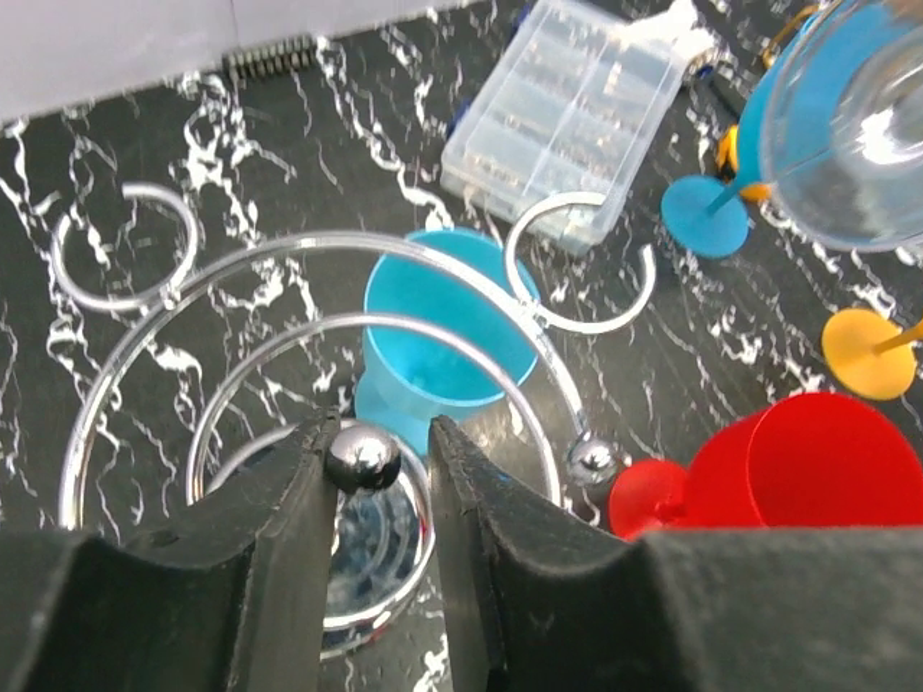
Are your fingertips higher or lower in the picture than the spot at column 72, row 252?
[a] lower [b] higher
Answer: a
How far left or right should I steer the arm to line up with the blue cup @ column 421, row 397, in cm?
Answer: right: 1.5 cm
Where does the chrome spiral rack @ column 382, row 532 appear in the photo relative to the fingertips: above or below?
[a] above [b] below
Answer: b
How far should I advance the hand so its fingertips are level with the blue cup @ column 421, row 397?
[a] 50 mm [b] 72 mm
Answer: b
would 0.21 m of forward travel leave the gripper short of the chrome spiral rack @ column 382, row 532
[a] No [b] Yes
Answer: a
